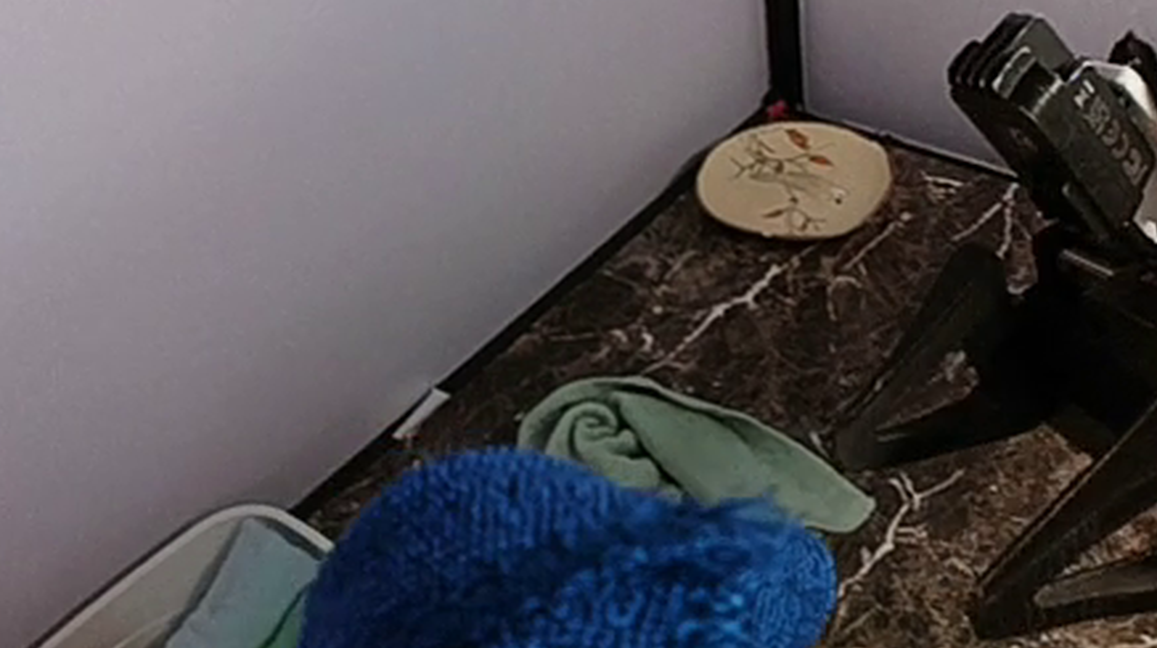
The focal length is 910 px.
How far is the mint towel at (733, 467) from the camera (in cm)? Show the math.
Physical size ≈ 24.6 cm
Edge pixels: (545, 400), (867, 516)
Size in the image = sqrt((867 - 545)^2 + (516 - 400)^2) = 342 px
Depth = focal length * physical size / size in the image = 910 * 24.6 / 342 = 65.5 cm
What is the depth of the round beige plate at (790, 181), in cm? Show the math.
Physical size ≈ 19.5 cm
Edge pixels: (697, 181), (890, 181)
Size in the image = 890 - 697 = 193 px
Depth = focal length * physical size / size in the image = 910 * 19.5 / 193 = 91.9 cm
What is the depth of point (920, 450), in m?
0.272
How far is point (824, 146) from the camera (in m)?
0.945
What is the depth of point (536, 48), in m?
0.773
